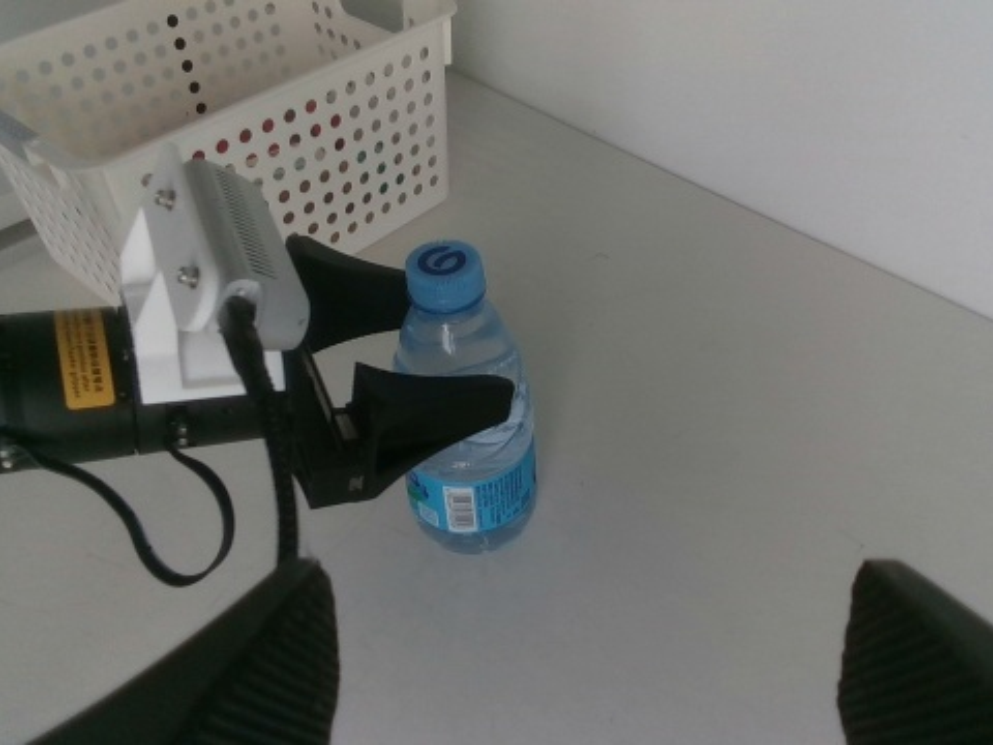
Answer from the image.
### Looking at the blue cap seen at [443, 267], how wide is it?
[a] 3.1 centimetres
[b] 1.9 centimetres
a

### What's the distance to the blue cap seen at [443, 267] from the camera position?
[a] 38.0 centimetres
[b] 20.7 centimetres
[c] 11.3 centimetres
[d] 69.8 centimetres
a

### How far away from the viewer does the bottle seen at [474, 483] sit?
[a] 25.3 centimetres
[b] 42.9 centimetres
b

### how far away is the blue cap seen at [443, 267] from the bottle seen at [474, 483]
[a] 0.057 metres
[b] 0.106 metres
b

